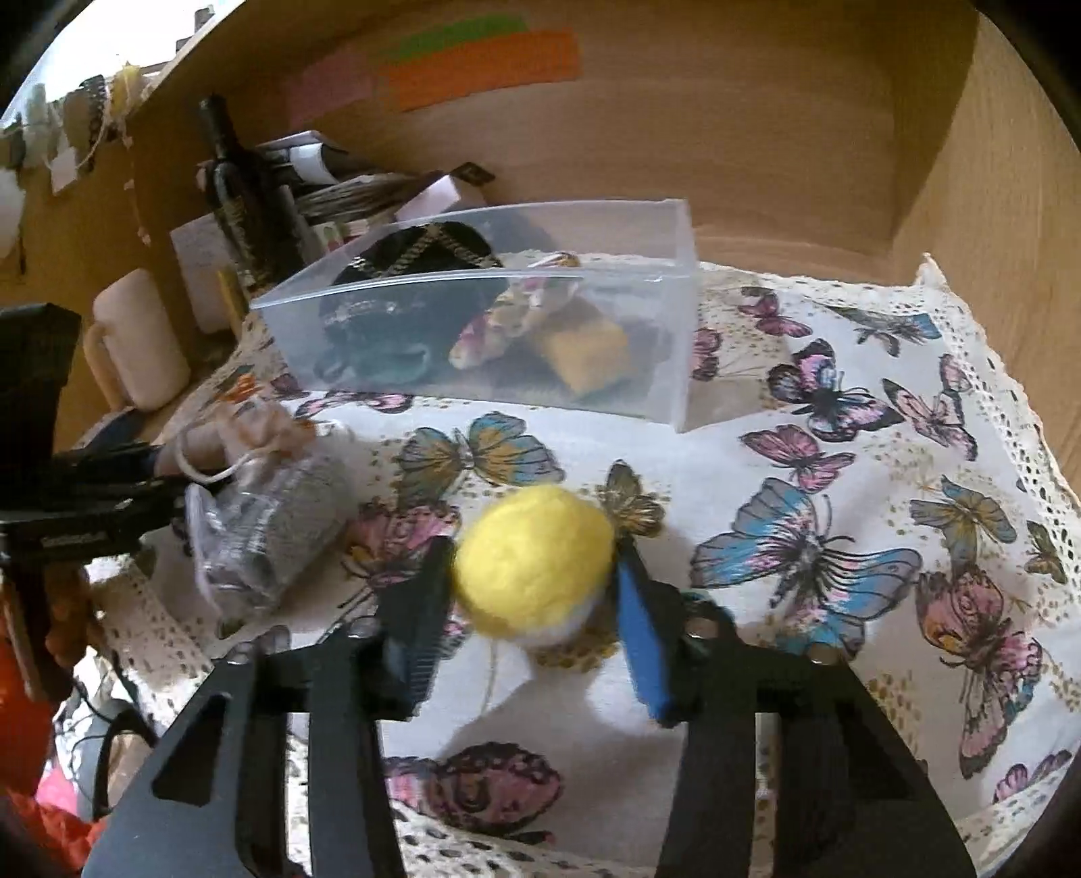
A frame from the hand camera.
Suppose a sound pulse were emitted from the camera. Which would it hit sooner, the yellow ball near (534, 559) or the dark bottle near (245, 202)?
The yellow ball
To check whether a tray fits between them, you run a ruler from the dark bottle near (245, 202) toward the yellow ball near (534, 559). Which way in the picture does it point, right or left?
Right
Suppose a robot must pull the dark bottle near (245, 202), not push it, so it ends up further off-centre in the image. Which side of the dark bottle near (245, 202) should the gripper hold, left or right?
Left
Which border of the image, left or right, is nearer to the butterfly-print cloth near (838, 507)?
Right
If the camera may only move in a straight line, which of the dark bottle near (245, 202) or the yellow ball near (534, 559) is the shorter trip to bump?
The yellow ball
